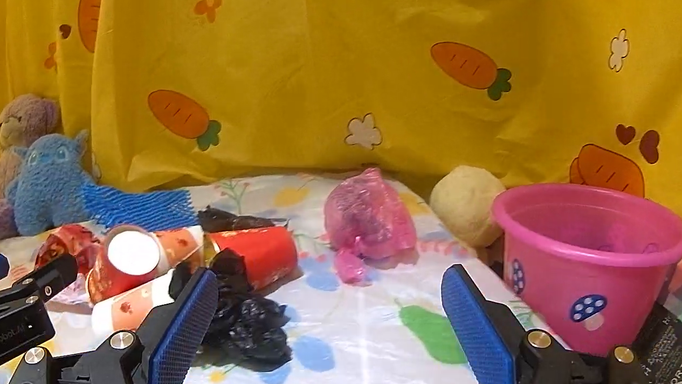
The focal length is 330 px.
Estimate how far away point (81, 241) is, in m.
0.34
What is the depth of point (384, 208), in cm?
35.8
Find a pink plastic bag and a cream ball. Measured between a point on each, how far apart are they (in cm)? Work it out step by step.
Pink plastic bag: at (368, 218), depth ≈ 34.9 cm
Cream ball: at (465, 201), depth ≈ 49.2 cm
Offset in the image plane ≈ 17.4 cm
Depth offset = 49.2 - 34.9 = 14.3 cm
Distance = √(offset in the image plane² + depth offset²) = √(17.4² + 14.3²) = 22.5 cm
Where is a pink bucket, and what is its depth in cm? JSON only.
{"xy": [589, 266], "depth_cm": 19.6}
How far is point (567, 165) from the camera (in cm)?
49.3
